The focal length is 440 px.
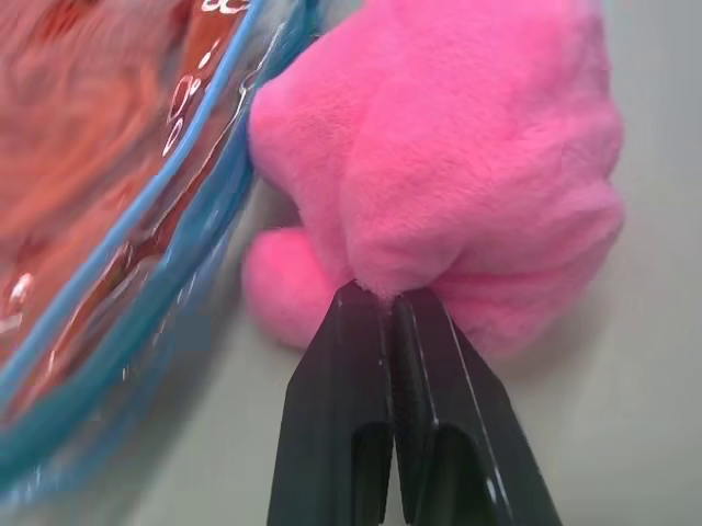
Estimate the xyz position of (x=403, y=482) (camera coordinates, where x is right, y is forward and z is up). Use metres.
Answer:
(0.008, 0.069, -0.035)

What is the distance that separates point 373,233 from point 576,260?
0.039 meters

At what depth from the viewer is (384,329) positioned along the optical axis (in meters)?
0.073

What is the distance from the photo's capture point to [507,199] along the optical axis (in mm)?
72

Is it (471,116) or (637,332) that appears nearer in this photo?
(471,116)

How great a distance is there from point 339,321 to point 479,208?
0.099ft

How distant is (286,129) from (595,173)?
0.203 ft

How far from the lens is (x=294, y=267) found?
100 mm

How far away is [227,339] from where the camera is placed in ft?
0.423

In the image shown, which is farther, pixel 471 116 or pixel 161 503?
pixel 161 503

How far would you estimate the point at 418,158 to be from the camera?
7.6 centimetres

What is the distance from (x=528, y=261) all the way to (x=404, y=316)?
0.026 metres

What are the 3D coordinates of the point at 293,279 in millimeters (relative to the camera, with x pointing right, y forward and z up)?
(-13, 100, -4)

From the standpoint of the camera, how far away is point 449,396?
0.201ft

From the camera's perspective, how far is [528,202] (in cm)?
7.2

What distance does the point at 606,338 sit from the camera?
11.3 cm

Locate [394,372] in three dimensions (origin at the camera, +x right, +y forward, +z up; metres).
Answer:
(0.007, 0.074, -0.018)

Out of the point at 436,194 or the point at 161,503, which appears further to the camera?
the point at 161,503

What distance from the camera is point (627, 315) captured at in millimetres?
115

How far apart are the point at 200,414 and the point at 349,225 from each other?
76 mm

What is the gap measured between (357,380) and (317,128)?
0.175 feet
